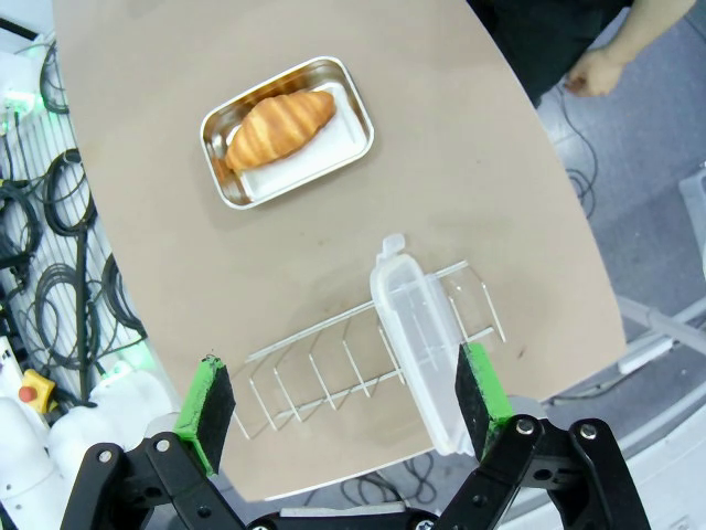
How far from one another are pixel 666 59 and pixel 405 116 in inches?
60.20

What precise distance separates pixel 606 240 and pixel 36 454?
1660mm

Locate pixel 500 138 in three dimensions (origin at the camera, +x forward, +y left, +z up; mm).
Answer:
(435, -173, 158)

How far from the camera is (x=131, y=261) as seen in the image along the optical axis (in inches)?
20.54

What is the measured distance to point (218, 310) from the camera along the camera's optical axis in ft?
1.666

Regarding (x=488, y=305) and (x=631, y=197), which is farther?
(x=631, y=197)

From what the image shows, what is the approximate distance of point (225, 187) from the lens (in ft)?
1.480

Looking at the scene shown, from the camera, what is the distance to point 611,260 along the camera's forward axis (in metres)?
1.237

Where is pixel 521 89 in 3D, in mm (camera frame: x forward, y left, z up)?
(424, -204, 222)

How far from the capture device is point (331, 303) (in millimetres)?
484

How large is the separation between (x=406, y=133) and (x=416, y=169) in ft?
0.149

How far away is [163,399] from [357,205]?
1.743 feet

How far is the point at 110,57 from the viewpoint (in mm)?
493

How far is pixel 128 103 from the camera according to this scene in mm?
497

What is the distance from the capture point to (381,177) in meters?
0.459

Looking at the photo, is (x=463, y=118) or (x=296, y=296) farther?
(x=296, y=296)

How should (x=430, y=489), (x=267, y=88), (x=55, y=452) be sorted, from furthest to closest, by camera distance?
(x=430, y=489)
(x=55, y=452)
(x=267, y=88)

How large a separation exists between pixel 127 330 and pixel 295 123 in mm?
540

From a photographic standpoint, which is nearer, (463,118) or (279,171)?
(463,118)

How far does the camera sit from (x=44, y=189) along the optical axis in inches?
25.95

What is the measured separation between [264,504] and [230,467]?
49.17 inches

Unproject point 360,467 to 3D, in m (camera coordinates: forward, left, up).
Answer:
(0.503, -0.009, -0.265)

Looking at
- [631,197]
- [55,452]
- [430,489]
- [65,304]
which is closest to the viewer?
[55,452]
